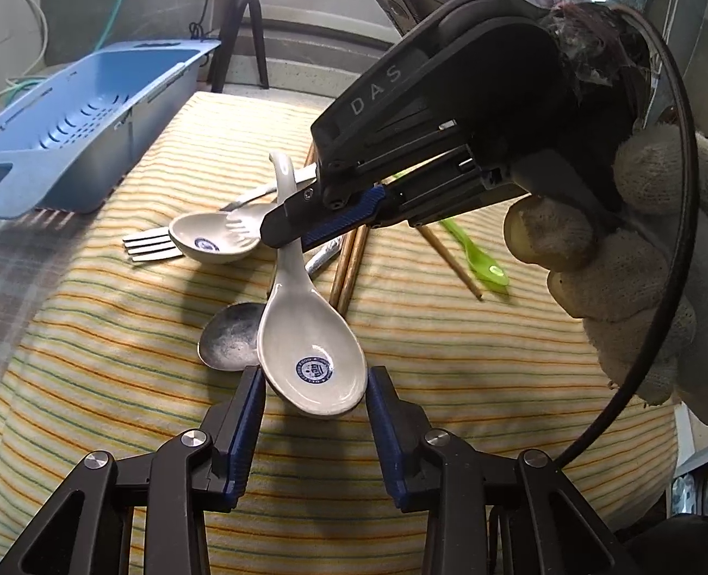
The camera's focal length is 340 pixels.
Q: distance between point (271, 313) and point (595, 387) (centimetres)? 22.8
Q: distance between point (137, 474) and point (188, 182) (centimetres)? 20.6
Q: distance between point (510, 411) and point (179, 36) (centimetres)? 61.4
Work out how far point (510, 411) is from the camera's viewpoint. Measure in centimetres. 16.4
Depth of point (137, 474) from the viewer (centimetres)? 5.8
